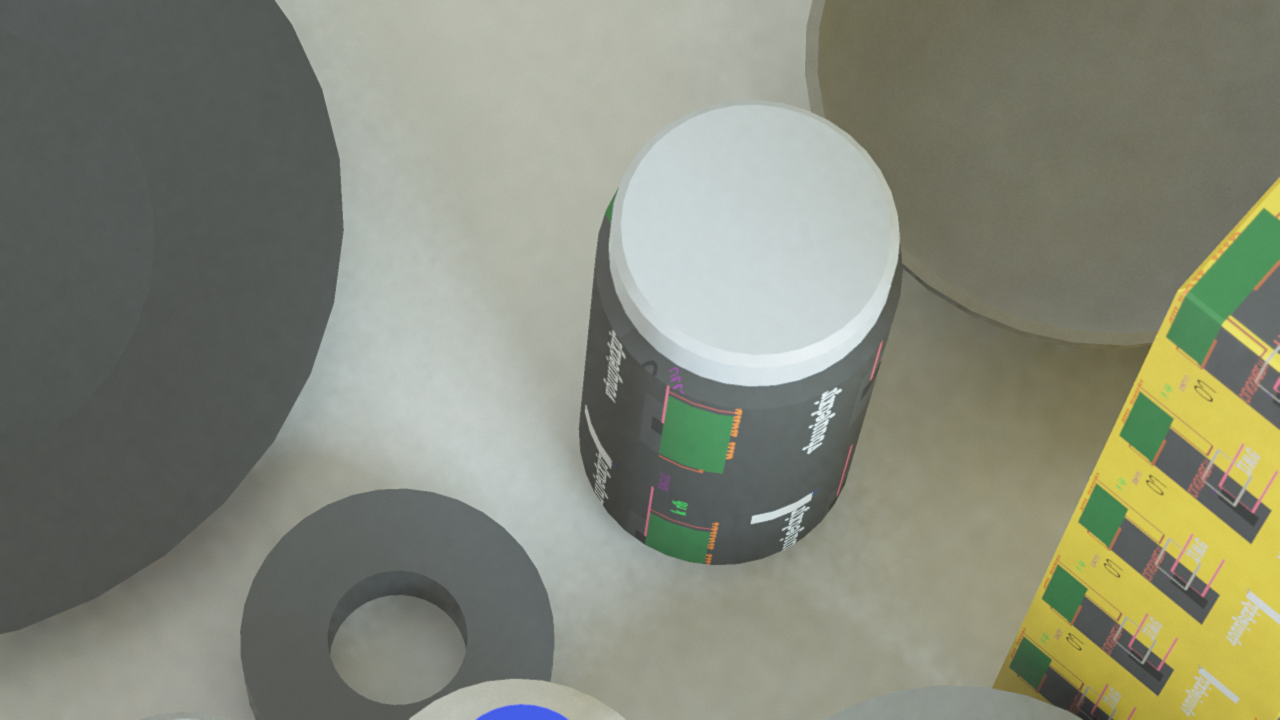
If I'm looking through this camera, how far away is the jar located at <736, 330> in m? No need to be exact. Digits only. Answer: 0.82
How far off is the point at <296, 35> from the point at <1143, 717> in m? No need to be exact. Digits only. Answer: 0.26
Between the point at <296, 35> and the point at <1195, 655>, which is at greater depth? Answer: point at <296, 35>
